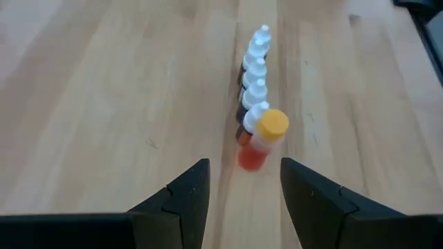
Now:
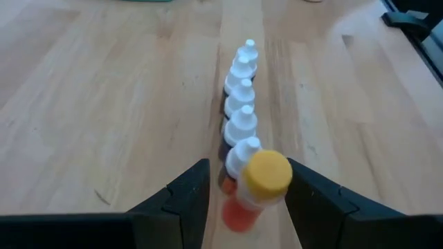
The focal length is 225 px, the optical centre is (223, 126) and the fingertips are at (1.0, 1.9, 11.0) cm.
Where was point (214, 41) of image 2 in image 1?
[232, 21]
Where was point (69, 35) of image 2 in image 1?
[110, 14]
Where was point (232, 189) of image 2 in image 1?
[246, 141]
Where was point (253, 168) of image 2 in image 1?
[263, 120]
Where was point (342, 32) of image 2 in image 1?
[350, 12]
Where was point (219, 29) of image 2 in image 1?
[236, 10]
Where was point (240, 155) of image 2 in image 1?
[254, 114]
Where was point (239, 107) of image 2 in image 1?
[255, 80]
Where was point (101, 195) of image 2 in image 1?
[152, 141]
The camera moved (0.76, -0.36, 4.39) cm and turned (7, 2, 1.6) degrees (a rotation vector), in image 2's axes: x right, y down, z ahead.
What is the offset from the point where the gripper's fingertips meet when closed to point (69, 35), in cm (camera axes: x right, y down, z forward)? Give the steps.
Match in image 1: (110, 14)
Lens distortion: small
With the camera's turn undone = (110, 14) rotated by (-7, -2, -1.6) degrees = (103, 48)
Disparity in x = 103 - 69 = 34 px
Pixels from centre = 103 - 223 = -120 px
Depth = (focal length × move right - pixels from centre × move ahead) / disparity = (225 × 0.76 - (-120) × 4.39) / 34 = (171 - (-526.8)) / 34 = 697.8 / 34 = 20.5 cm
Right of the camera ≈ -14.2 cm
Down from the camera ≈ -8.4 cm
From the fingertips = (right, down, depth) - fingertips = (-14.2, -8.4, 20.5) - (1.0, 1.9, 11.0) = (-15.2, -10.3, 9.5) cm
Would the fingertips close on that exact spot? no
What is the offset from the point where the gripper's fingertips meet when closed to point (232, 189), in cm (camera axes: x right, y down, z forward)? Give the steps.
Match in image 1: (246, 141)
Lens distortion: small
With the camera's turn undone = (246, 141) rotated by (-7, -2, -1.6) degrees = (239, 168)
Disparity in y = 168 - 189 = -21 px
Pixels from centre = 168 - 126 = 42 px
Depth = (focal length × move down - pixels from centre × move ahead) / disparity = (225 × (-0.36) - 42 × 4.39) / (-21) = (-81 - 184.38) / (-21) = -265.38 / (-21) = 12.6 cm
Right of the camera = (x - centre x) × depth / focal length = (232 - 223) × 12.6 / 225 = 0.5 cm
Down from the camera = (y - centre y) × depth / focal length = (189 - 126) × 12.6 / 225 = 3.5 cm
From the fingertips = (right, down, depth) - fingertips = (0.5, 3.5, 12.6) - (1.0, 1.9, 11.0) = (-0.5, 1.6, 1.6) cm
Would the fingertips close on that exact spot? no
